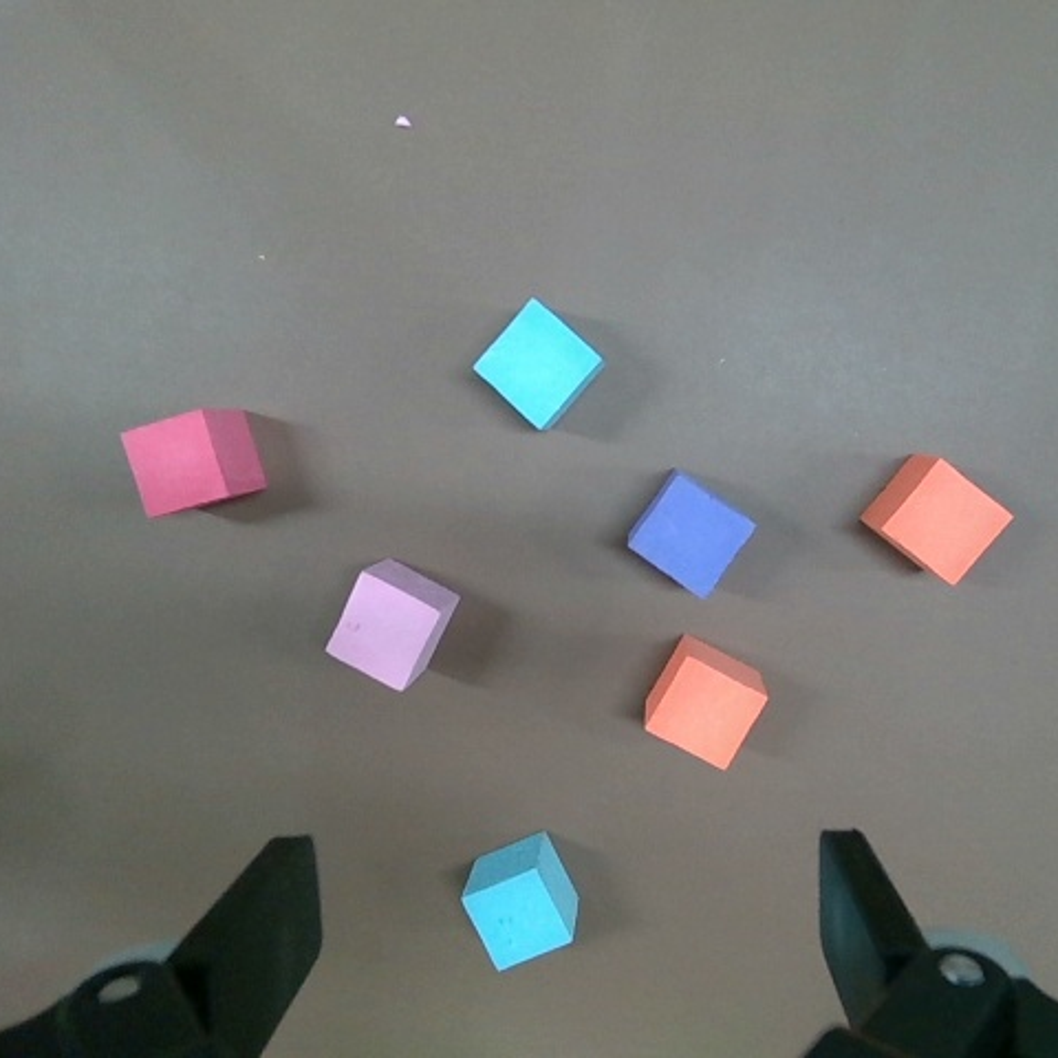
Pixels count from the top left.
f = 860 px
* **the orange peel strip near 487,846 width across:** not visible
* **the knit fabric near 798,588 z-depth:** knit fabric not visible
* **light blue block (x, y):** 521,898
